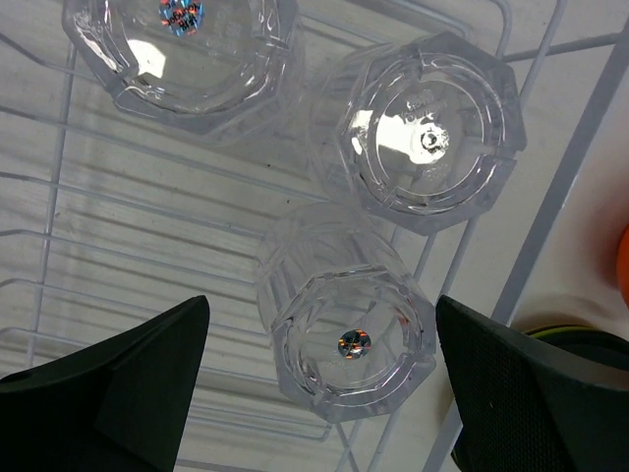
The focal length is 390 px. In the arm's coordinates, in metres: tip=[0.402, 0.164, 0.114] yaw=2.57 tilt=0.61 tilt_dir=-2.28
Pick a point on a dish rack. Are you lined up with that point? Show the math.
Dish rack: pixel (151, 220)
Going straight down, the gripper lands at: (318, 288)
Offset right in the image ≈ -0.094 m
Offset up in the image ≈ 0.007 m
Image right, in the arm's axes = (cos(yaw), sin(yaw)) = (cos(2.57), sin(2.57)) = (-0.841, 0.541)
Image up, in the arm's axes = (-sin(yaw), cos(yaw)) = (-0.541, -0.841)
Move = offset right × image right + offset up × image up = -0.094 × (-0.841, 0.541) + 0.007 × (-0.541, -0.841) = (0.075, -0.057) m
New position = tip + move = (0.402, 0.164) + (0.075, -0.057) = (0.477, 0.107) m
Length of the move = √(0.075² + (-0.057)²) = 0.094 m
Lined up (within 0.02 m)? 0.094 ≥ 0.02, so no
